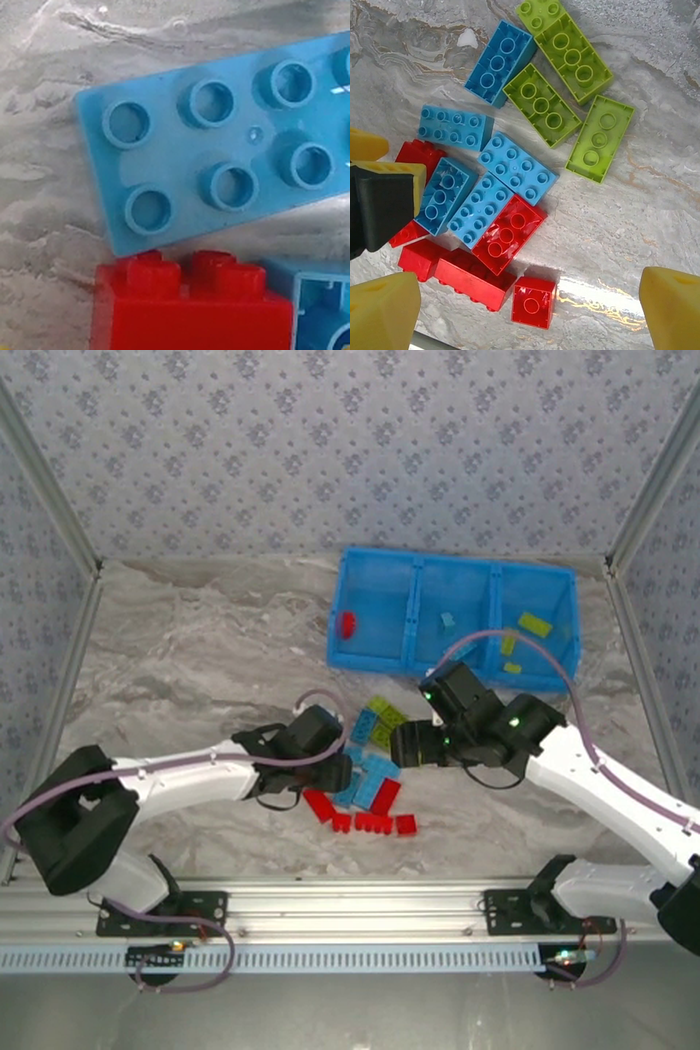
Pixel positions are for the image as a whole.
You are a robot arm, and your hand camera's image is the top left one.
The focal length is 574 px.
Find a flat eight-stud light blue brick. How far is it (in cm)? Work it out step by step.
Pixel: (245, 134)
Endpoints: (225, 58), (263, 217)
Apparent size = sqrt((263 - 225)^2 + (217 - 58)^2) = 163 px
Actual size: about 3.2 cm
Distance from the camera = focal length * actual size / apparent size = 574 * 3.2 / 163 = 11.3 cm
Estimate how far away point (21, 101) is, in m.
0.119
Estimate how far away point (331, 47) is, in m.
0.115
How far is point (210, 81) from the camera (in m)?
0.106
